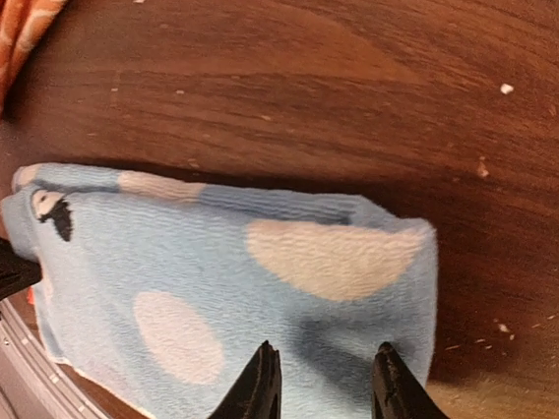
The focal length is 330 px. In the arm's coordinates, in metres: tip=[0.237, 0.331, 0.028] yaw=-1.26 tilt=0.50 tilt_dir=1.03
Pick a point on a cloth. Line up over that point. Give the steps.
Cloth: at (171, 275)
Spot straight below the gripper: (331, 349)
Offset right in the picture ≈ -0.063 m
Offset up in the picture ≈ 0.018 m
Picture right, in the arm's axes = (cos(yaw), sin(yaw)) = (cos(-1.26), sin(-1.26)) = (0.306, -0.952)
Picture up, in the arm's axes = (-sin(yaw), cos(yaw)) = (0.952, 0.306)
Move = offset right × picture right + offset up × picture up = -0.063 × (0.306, -0.952) + 0.018 × (0.952, 0.306) = (-0.002, 0.065) m
Target = tip + move = (0.237, 0.331) + (-0.002, 0.065) = (0.235, 0.396) m
Distance to move = √((-0.002)² + 0.065²) = 0.065 m
Lined up to begin with (within 0.02 m)? 0.065 ≥ 0.02, so no
